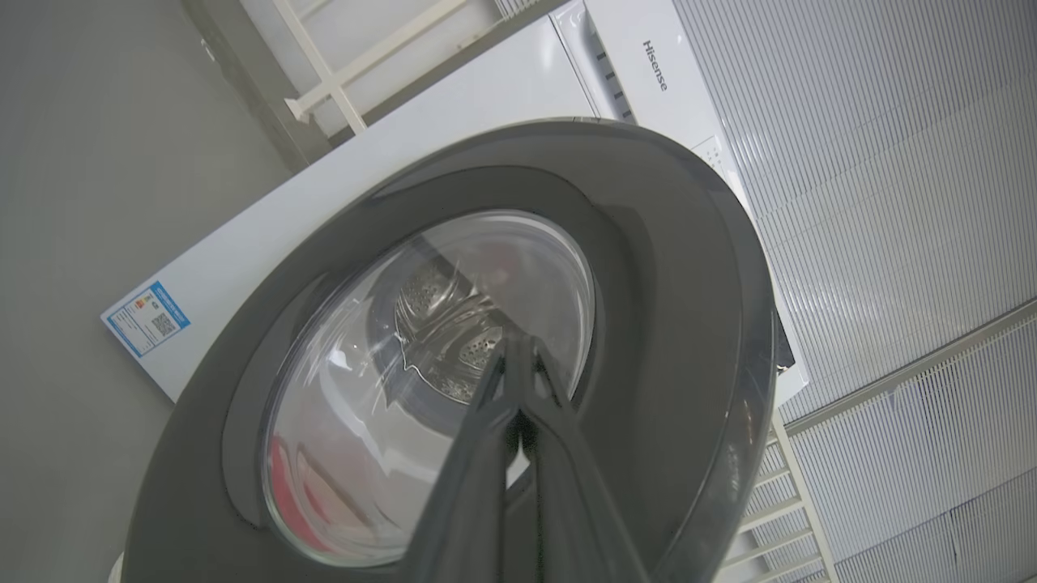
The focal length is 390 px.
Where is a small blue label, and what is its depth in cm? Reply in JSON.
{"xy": [149, 321], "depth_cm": 50.4}
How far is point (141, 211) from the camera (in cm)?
58.1
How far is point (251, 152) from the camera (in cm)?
87.7
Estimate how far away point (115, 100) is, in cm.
59.4
